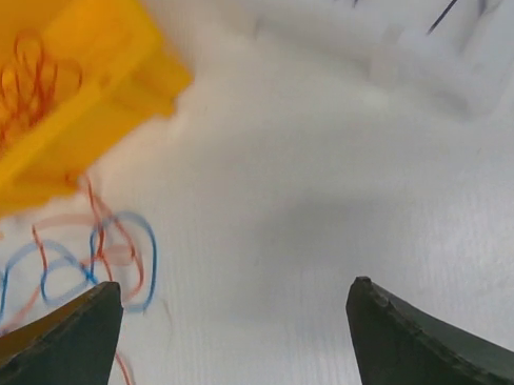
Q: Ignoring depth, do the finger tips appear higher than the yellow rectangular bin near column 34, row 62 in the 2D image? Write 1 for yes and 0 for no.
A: 0
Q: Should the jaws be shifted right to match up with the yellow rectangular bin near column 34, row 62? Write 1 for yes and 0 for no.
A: 0
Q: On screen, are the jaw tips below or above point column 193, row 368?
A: above
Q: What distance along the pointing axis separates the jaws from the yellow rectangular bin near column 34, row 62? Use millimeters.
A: 214
